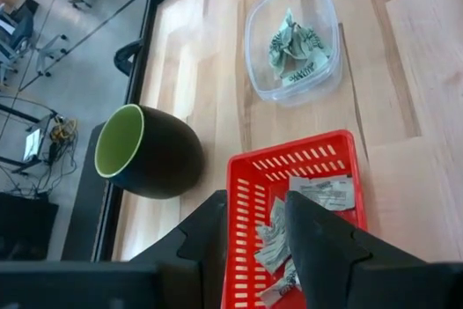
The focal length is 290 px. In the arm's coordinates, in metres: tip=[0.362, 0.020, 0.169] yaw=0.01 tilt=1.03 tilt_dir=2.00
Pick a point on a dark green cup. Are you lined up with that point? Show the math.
Dark green cup: pixel (148, 152)
Going straight down, the gripper lands at: (359, 266)
Offset right in the image ≈ -0.158 m
Offset up in the image ≈ 0.109 m
Image right, in the arm's axes = (cos(yaw), sin(yaw)) = (cos(0.01), sin(0.01)) = (1.000, 0.010)
Image up, in the arm's axes = (-sin(yaw), cos(yaw)) = (-0.010, 1.000)
Move = offset right × image right + offset up × image up = -0.158 × (1.000, 0.010) + 0.109 × (-0.010, 1.000) = (-0.159, 0.107) m
Goal = tip + move = (0.362, 0.020) + (-0.159, 0.107) = (0.203, 0.127) m
Length of the move = √((-0.159)² + 0.107²) = 0.192 m
Lined up (within 0.02 m)? 0.192 ≥ 0.02, so no
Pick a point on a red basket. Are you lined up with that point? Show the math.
Red basket: pixel (242, 180)
Going straight down, the gripper lands at: (359, 266)
Offset right in the image ≈ -0.078 m
Offset up in the image ≈ 0.077 m
Image right, in the arm's axes = (cos(yaw), sin(yaw)) = (cos(0.01), sin(0.01)) = (1.000, 0.010)
Image up, in the arm's axes = (-sin(yaw), cos(yaw)) = (-0.010, 1.000)
Move = offset right × image right + offset up × image up = -0.078 × (1.000, 0.010) + 0.077 × (-0.010, 1.000) = (-0.079, 0.076) m
Goal = tip + move = (0.362, 0.020) + (-0.079, 0.076) = (0.283, 0.096) m
Length of the move = √((-0.079)² + 0.076²) = 0.110 m
Lined up (within 0.02 m)? 0.110 ≥ 0.02, so no
